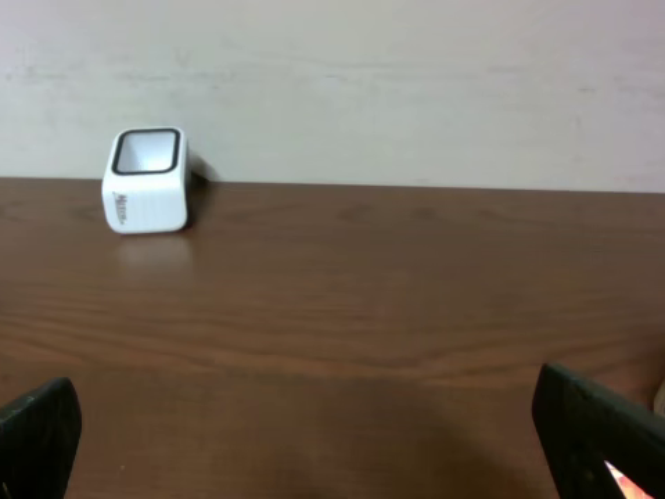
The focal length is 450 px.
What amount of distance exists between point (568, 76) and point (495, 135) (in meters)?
0.099

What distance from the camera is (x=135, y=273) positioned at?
0.428 meters

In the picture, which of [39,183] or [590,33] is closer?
[590,33]

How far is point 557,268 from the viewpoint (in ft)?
1.507

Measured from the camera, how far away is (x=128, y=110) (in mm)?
574

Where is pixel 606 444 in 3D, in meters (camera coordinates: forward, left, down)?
(0.079, -0.046, 0.033)

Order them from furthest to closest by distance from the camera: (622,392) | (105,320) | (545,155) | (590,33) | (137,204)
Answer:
(545,155) > (590,33) > (137,204) > (105,320) > (622,392)

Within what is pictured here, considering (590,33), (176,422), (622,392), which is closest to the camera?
(176,422)

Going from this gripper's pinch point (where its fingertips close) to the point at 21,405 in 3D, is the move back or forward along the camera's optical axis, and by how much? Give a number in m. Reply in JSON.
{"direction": "back", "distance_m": 0.020}

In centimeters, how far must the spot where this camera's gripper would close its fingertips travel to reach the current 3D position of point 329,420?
21.5

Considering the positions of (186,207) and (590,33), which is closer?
(186,207)

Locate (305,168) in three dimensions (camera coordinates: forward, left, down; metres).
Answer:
(0.610, 0.038, -0.110)

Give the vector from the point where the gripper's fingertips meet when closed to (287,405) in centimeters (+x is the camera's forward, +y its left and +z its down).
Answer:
(20.9, 2.4, 7.1)

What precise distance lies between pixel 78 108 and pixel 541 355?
23.94 inches

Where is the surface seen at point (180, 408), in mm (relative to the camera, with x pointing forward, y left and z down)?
(297, 103, 107)

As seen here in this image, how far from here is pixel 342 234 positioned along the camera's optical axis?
504 mm

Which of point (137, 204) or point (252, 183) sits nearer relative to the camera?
point (137, 204)

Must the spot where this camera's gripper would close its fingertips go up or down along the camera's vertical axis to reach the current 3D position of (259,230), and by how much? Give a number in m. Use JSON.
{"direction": "up", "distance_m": 0.056}

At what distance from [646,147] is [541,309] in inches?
12.98

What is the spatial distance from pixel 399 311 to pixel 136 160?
335 mm

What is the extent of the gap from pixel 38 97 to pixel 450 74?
0.533m

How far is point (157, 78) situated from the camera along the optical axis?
553 mm

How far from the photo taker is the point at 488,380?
0.331 metres

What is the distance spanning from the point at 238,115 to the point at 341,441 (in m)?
0.433

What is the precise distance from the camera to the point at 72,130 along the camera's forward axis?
590mm

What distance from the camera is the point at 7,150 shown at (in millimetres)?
605

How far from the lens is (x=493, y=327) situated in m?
0.380
